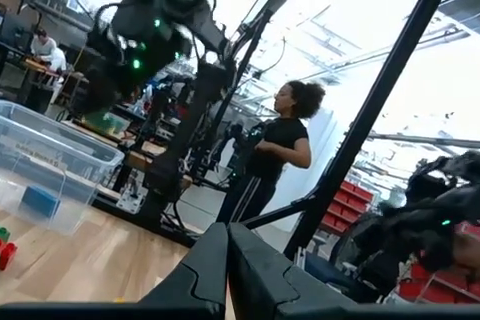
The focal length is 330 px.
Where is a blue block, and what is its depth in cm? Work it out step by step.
Pixel: (42, 203)
Endpoints: (24, 193), (56, 209)
Span in the image = √((56 − 24)² + (209 − 193)²) = 36 px
True span ≈ 5.8 cm
Distance = focal length × true span ÷ span in the image = 330 × 5.8 ÷ 36 = 53.2 cm
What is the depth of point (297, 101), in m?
2.211
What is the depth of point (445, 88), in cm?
382.2
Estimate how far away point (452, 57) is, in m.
3.373
